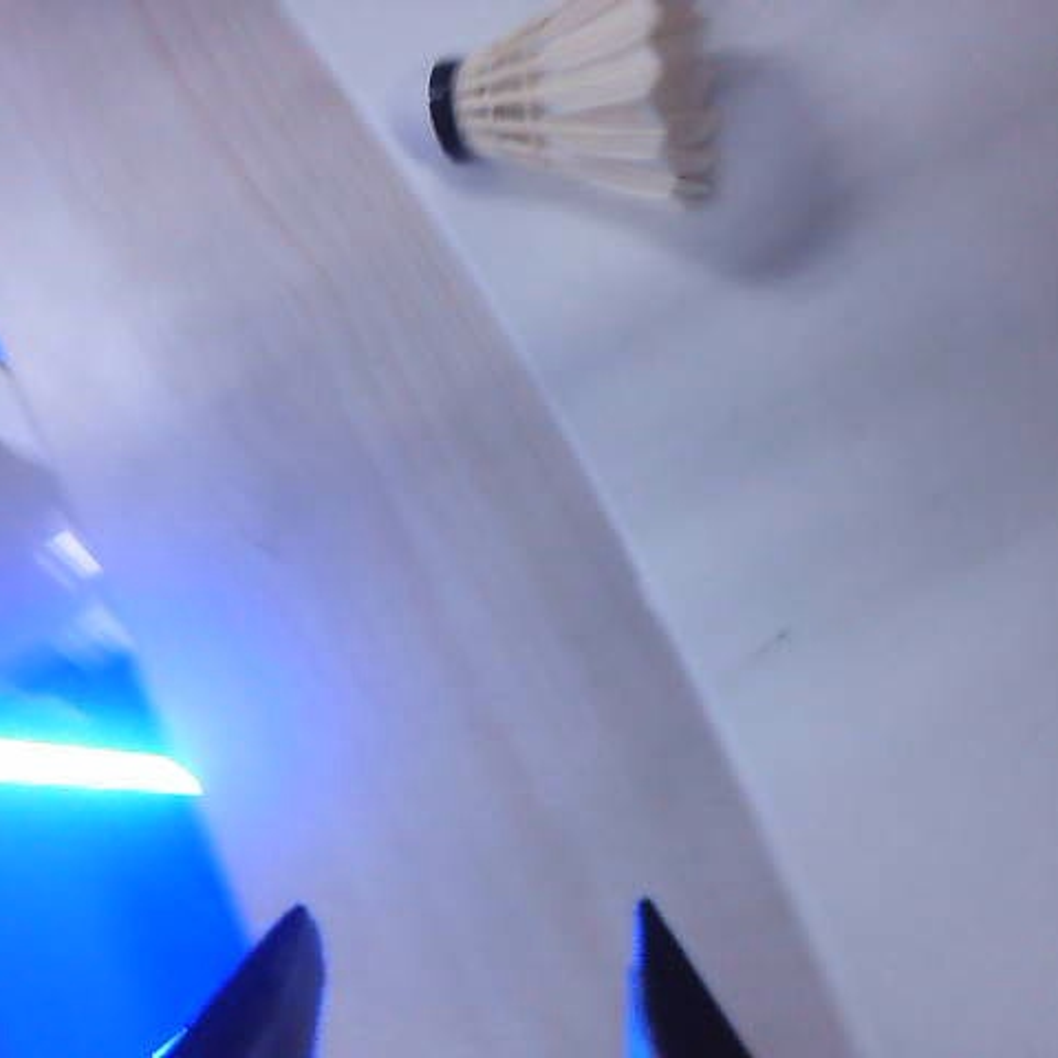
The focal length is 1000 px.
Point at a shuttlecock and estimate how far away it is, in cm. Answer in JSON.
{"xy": [594, 93], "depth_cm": 25.6}
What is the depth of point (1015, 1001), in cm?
22.8
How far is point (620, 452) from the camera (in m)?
0.262
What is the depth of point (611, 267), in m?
0.272
